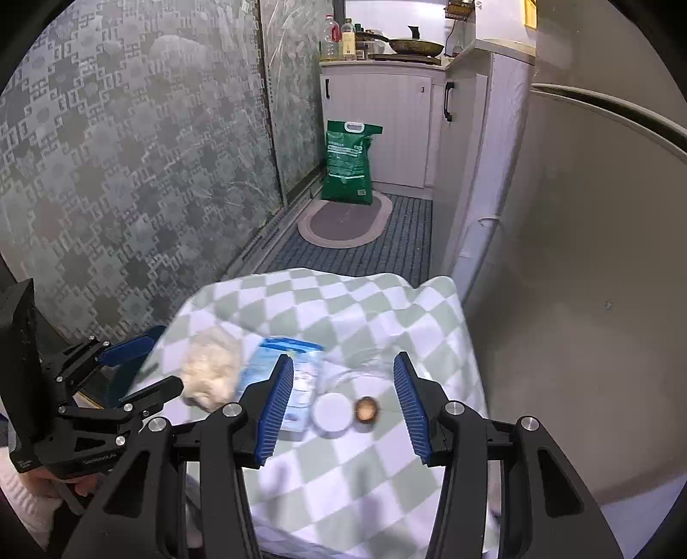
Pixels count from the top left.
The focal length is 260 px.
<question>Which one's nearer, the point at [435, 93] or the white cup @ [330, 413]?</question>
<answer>white cup @ [330, 413]</answer>
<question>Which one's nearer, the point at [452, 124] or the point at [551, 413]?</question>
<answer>point at [551, 413]</answer>
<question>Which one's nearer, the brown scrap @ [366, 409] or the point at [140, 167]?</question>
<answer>brown scrap @ [366, 409]</answer>
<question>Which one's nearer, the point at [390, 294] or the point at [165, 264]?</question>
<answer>point at [390, 294]</answer>
